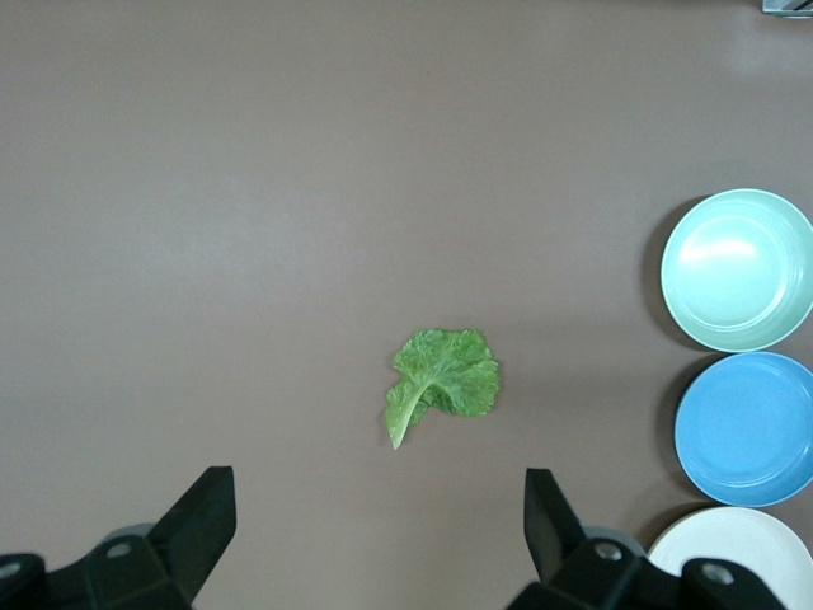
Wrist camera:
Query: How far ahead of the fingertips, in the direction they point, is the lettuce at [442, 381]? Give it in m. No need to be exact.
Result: ~0.44 metres
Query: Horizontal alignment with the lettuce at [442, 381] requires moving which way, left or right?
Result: right
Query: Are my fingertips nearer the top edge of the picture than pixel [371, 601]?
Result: yes
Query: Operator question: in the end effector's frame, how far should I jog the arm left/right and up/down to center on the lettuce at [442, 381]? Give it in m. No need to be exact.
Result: right by 0.05 metres, then down by 0.06 metres
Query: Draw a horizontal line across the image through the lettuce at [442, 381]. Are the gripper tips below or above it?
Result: below
